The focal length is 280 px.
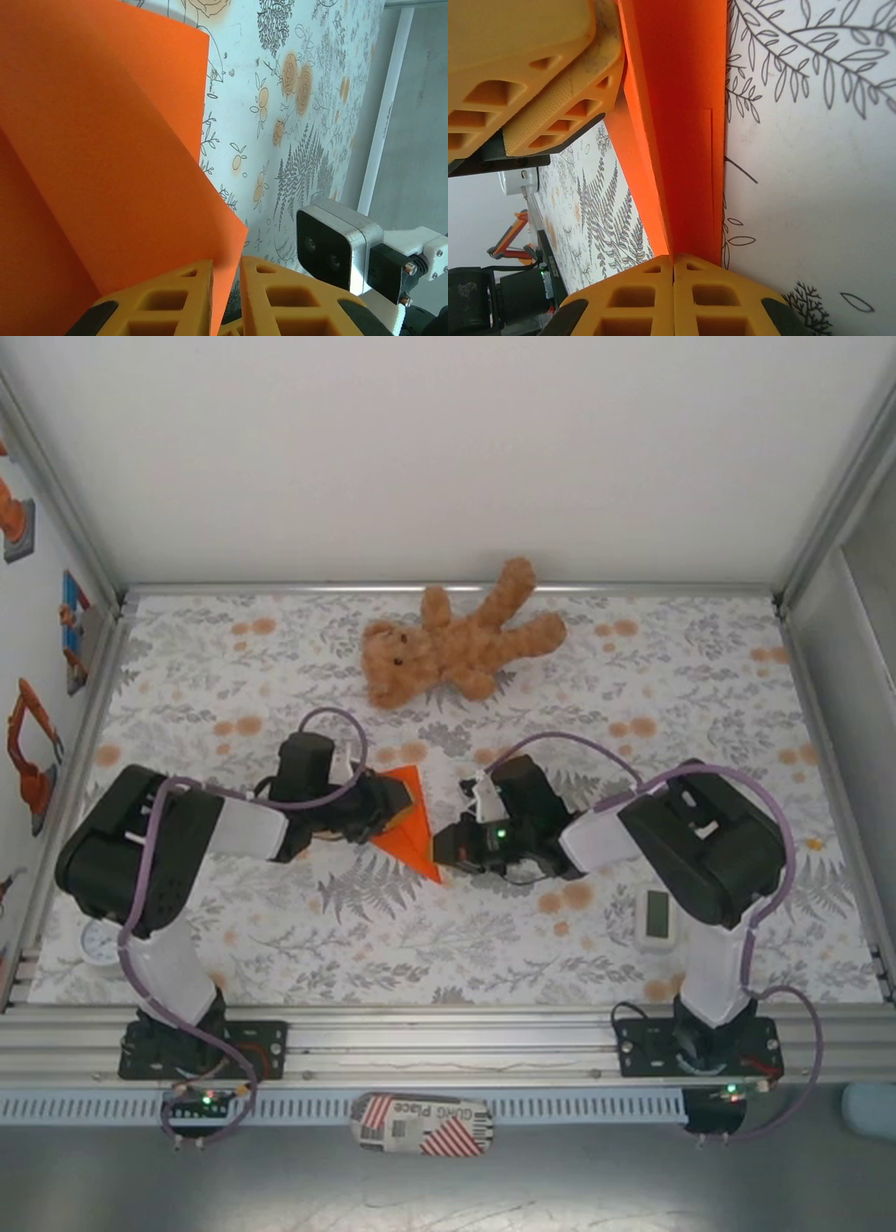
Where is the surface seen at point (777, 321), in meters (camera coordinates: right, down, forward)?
(0.022, 0.032, 0.056)

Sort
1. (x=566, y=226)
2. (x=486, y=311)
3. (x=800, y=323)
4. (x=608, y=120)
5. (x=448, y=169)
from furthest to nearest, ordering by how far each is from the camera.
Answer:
(x=486, y=311) > (x=566, y=226) > (x=608, y=120) > (x=448, y=169) > (x=800, y=323)

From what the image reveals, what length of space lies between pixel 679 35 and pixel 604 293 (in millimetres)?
69

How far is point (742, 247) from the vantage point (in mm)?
78

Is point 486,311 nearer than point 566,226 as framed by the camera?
No

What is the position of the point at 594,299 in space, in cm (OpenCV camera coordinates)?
(-1.8, 3.1, 6.4)

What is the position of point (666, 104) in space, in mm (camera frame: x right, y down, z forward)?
(-2, -18, 79)

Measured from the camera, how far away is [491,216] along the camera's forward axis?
29.72 inches

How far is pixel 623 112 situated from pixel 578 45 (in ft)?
0.160

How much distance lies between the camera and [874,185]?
0.159ft

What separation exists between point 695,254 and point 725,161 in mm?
32

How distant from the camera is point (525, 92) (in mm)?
69

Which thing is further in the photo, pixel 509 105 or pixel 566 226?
pixel 566 226

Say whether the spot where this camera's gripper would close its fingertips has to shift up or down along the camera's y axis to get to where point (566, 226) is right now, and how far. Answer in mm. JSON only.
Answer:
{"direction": "down", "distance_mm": 28}

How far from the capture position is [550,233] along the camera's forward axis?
1.275 feet

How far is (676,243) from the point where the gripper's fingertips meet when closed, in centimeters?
1.0

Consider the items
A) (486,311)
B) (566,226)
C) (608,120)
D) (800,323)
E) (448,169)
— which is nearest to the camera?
(800,323)

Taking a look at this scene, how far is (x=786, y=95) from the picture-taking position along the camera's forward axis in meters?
0.061

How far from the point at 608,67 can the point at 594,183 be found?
0.122 m

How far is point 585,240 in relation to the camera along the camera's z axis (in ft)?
0.739

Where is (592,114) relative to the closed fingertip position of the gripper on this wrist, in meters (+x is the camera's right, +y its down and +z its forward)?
(-0.030, -0.053, 0.006)

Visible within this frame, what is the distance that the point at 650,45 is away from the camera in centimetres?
7.6

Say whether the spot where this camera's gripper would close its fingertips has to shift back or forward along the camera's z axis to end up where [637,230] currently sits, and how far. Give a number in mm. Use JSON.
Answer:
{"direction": "forward", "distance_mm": 43}

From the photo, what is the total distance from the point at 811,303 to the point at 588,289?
5.3 centimetres

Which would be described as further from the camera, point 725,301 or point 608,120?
point 608,120

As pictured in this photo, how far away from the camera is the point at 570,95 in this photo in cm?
8.0

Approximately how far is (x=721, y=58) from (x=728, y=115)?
1.5cm
